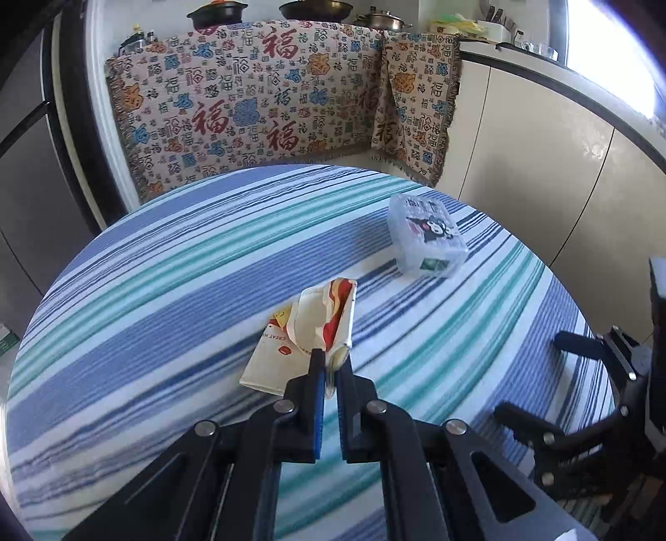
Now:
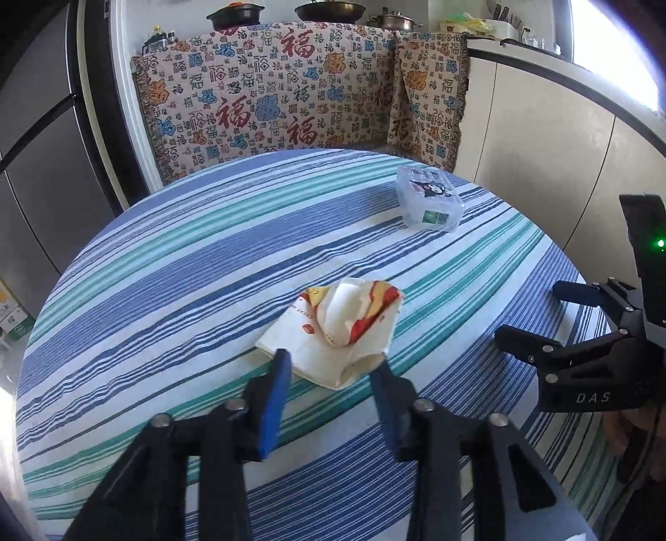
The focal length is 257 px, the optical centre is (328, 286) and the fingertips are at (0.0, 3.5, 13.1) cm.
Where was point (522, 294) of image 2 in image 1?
[524, 351]
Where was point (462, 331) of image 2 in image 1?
[461, 409]
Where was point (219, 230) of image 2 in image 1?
[191, 278]
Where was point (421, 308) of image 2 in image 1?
[418, 388]
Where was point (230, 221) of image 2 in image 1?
[202, 265]
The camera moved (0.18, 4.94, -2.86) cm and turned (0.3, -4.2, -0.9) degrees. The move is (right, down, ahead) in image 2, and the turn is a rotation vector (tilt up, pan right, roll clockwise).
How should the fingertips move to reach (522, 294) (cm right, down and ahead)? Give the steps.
Match in image 1: (524, 351)
Lens distortion: too large to triangulate
Depth by eye ≈ 17.4 cm
Right of the camera ≈ 16.7 cm
Down from the camera ≈ 0.7 cm
From the fingertips = (right, down, depth) - fingertips = (16.7, 0.7, 17.4) - (0.0, 3.5, 13.1) = (16.7, -2.8, 4.3) cm
Would closing now pinch that exact spot? no
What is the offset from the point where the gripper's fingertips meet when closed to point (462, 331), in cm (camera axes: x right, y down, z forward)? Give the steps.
Match in image 1: (461, 409)
Lens distortion: too large to triangulate
Depth by eye ≈ 15.5 cm
Right of the camera ≈ 9.1 cm
Down from the camera ≈ 3.0 cm
From the fingertips = (right, down, depth) - fingertips = (9.1, 3.0, 15.5) - (0.0, 3.5, 13.1) = (9.1, -0.5, 2.4) cm
Would closing now pinch that exact spot? no
